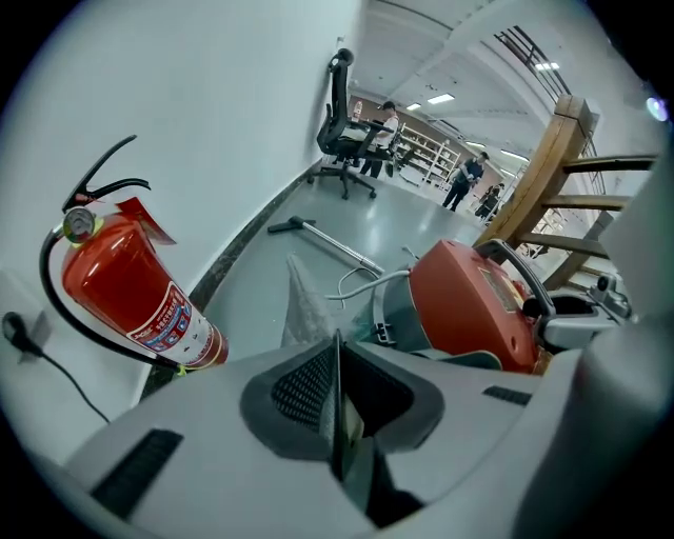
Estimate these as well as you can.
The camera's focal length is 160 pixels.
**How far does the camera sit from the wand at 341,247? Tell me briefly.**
Roughly 71.5 centimetres.

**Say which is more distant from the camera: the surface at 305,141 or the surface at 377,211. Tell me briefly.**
The surface at 377,211 is the more distant one.

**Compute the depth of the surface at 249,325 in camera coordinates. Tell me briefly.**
42.9 centimetres from the camera.

